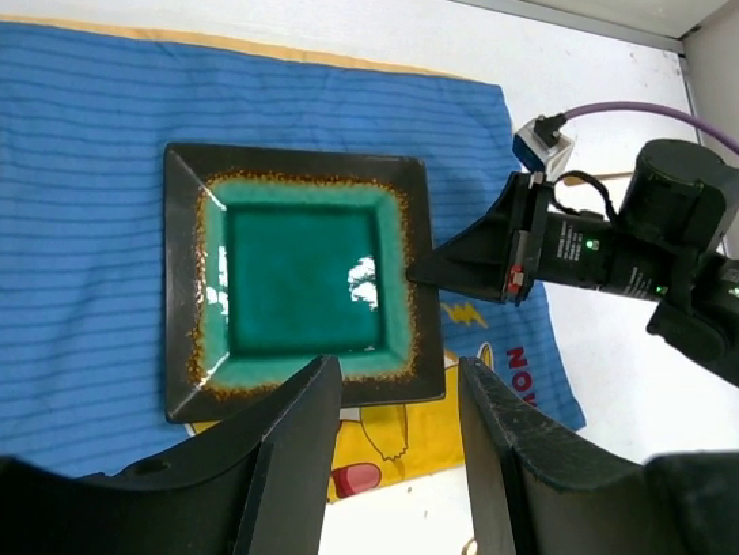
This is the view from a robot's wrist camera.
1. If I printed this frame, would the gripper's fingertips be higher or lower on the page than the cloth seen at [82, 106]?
lower
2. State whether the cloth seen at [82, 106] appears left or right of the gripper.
left
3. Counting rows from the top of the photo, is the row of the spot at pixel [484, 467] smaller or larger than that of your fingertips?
larger
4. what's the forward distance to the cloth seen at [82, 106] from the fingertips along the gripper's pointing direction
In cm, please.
26.1 centimetres
